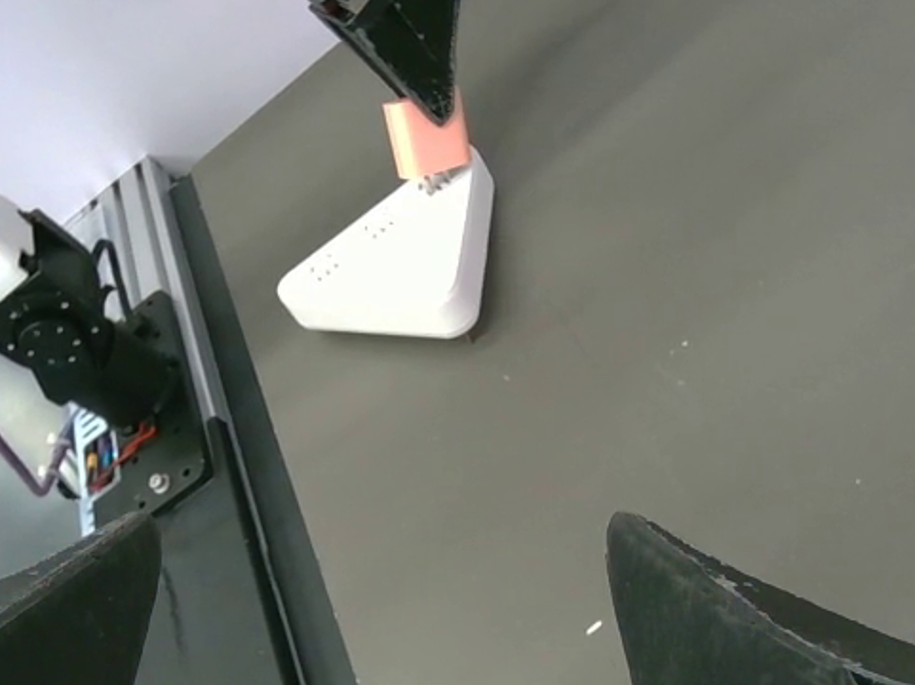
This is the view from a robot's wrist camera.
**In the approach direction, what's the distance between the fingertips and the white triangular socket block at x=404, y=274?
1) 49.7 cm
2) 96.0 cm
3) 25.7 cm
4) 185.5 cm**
3) 25.7 cm

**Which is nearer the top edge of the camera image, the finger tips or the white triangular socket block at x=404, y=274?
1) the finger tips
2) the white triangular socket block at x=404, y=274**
2) the white triangular socket block at x=404, y=274

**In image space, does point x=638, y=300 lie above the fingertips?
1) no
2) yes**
2) yes

